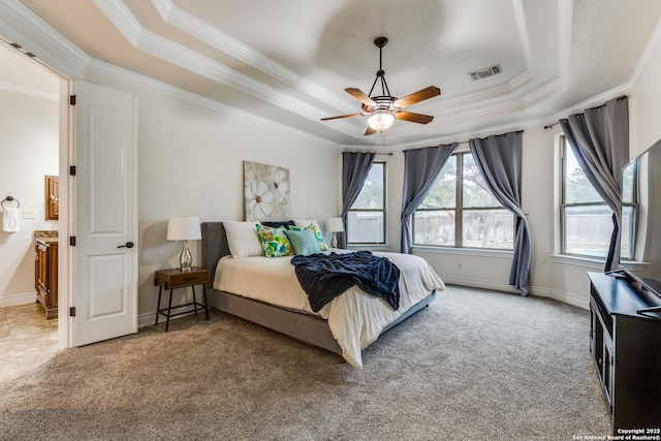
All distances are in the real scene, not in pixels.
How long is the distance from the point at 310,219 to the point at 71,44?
3580mm

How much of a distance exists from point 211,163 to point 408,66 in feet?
8.80

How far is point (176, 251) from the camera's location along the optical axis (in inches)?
138

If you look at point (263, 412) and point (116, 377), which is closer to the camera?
point (263, 412)

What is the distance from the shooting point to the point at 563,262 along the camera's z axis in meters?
4.18

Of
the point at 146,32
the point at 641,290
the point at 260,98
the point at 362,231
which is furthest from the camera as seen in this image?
the point at 362,231

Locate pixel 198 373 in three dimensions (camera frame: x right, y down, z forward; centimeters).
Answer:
(-100, 116, 228)

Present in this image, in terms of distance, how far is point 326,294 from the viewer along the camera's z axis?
8.00ft

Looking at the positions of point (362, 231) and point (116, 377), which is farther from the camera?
point (362, 231)

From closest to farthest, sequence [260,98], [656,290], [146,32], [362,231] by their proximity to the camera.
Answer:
[656,290]
[146,32]
[260,98]
[362,231]

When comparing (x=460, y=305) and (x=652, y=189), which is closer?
(x=652, y=189)

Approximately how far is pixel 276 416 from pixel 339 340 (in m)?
0.68

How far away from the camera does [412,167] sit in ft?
18.4

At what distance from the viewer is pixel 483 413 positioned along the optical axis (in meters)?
1.81

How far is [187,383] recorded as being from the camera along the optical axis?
2.13 m

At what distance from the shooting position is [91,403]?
1.90m

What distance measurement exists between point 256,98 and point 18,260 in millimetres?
3822

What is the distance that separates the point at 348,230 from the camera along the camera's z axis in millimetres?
5945

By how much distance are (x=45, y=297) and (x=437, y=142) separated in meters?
6.03

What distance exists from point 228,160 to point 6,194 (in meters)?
2.88

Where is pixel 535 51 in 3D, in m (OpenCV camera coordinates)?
(2.05, -1.69, 3.00)

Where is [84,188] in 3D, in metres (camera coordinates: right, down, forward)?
(-2.23, -0.29, 2.72)

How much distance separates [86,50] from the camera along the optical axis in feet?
8.83
